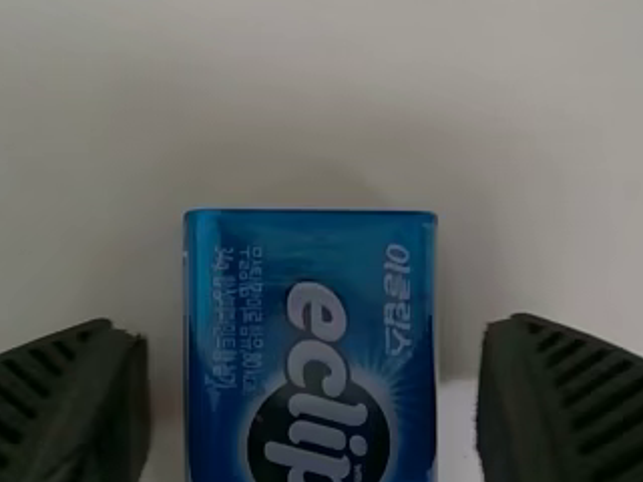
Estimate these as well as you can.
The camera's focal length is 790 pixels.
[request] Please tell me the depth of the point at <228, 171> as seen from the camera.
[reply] 13 centimetres
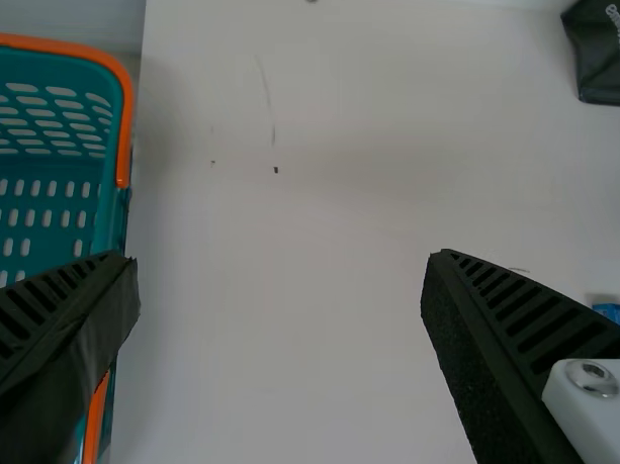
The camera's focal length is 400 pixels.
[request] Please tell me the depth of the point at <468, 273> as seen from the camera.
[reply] 10 centimetres
